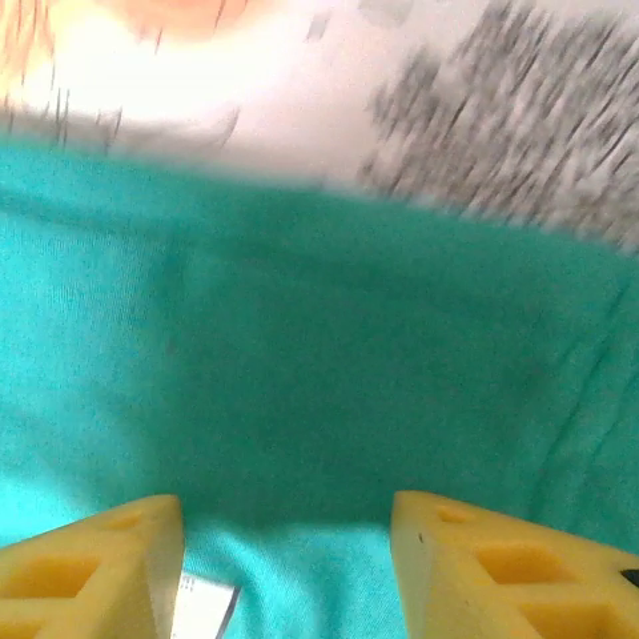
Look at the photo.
Side of the small white label located at (204, 606) the gripper is on (as seen in the image): right
Vertical direction in the photo, the small white label located at (204, 606) to the cloth located at (290, 386): up.
